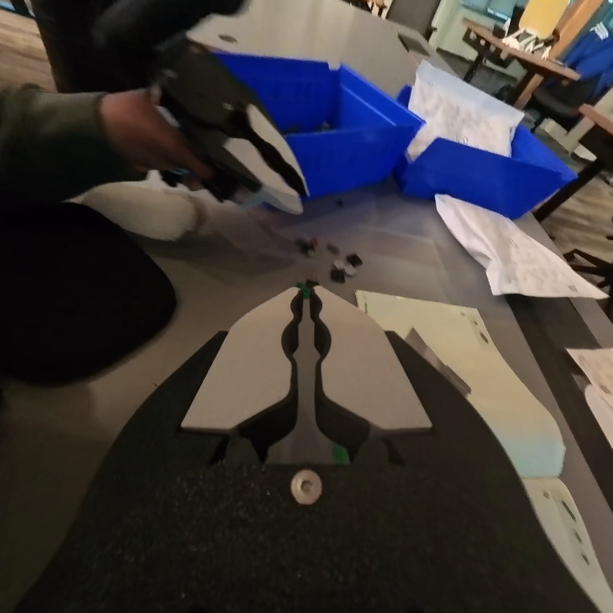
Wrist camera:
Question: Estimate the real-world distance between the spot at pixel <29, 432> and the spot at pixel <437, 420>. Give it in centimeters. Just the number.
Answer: 24.8

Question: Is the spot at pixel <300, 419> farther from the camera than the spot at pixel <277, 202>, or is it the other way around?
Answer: spot at pixel <277, 202>

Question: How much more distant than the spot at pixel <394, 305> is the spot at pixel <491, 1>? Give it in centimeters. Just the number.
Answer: 393.1

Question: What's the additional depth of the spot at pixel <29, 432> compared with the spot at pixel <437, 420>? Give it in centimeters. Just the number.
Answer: 10.6

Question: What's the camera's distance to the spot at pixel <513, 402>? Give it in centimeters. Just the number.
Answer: 25.4

